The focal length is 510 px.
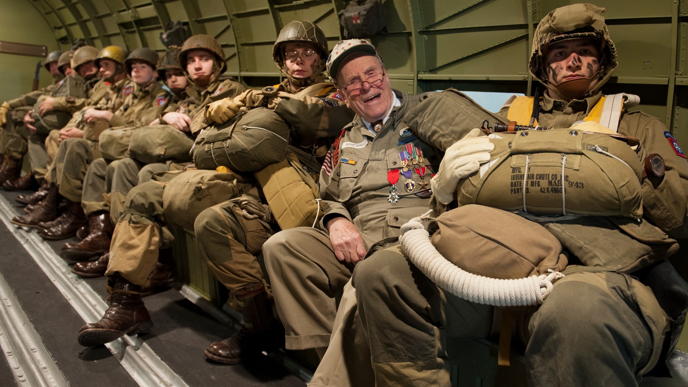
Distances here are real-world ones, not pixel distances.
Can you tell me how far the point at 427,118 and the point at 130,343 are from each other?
202cm

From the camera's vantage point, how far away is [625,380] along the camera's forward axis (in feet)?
4.03

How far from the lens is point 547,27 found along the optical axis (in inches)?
86.4

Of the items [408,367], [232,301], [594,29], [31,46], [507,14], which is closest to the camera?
[408,367]

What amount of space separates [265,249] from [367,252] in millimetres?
465

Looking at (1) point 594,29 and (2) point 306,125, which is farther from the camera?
(2) point 306,125

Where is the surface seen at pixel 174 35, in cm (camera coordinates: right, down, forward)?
(-209, -195, 627)

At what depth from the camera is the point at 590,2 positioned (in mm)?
2798

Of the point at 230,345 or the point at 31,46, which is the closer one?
the point at 230,345

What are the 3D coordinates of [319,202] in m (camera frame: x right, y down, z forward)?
(-0.12, 0.04, 2.52)

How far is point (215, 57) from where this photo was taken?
4.30 metres

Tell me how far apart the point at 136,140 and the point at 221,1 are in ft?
9.01

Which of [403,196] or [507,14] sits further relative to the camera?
[507,14]

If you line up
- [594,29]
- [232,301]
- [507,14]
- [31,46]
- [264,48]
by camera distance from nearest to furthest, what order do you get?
[594,29]
[232,301]
[507,14]
[264,48]
[31,46]

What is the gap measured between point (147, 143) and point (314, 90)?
1445 millimetres

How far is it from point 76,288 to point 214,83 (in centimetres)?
187

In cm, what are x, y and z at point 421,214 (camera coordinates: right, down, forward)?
(32, 9, 210)

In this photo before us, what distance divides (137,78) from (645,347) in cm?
507

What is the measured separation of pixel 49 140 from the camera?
18.8 feet

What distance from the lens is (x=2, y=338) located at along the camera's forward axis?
2.77 metres

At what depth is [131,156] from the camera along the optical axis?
391 cm

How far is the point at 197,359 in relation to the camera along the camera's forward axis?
2.68 metres

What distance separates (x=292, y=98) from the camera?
2.85m
